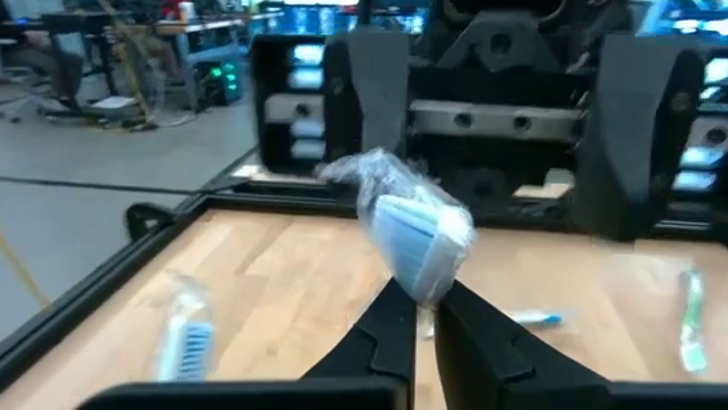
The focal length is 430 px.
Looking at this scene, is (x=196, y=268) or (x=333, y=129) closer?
(x=333, y=129)

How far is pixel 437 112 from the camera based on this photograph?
0.494 feet

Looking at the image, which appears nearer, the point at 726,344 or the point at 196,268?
the point at 726,344

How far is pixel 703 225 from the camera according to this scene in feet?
1.79

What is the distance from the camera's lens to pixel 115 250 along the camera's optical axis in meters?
2.15

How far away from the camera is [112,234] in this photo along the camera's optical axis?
7.519ft

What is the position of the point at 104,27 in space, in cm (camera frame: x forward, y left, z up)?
(392.6, 229.6, 157.4)

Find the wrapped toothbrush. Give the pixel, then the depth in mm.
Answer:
(417,276), 87 mm

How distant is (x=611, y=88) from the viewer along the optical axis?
0.12 meters

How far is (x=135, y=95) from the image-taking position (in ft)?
13.86

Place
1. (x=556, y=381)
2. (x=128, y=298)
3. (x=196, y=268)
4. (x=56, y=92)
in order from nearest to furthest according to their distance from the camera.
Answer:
1. (x=556, y=381)
2. (x=128, y=298)
3. (x=196, y=268)
4. (x=56, y=92)

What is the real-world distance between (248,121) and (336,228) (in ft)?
12.56

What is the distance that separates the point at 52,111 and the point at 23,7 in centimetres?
89.0

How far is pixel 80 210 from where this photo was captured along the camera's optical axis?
8.357 ft

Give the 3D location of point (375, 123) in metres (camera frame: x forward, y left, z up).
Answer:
(0.124, -0.004, 0.023)

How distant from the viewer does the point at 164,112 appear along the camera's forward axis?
14.275ft

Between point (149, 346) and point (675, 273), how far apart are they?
569 millimetres

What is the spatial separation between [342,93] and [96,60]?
5073mm
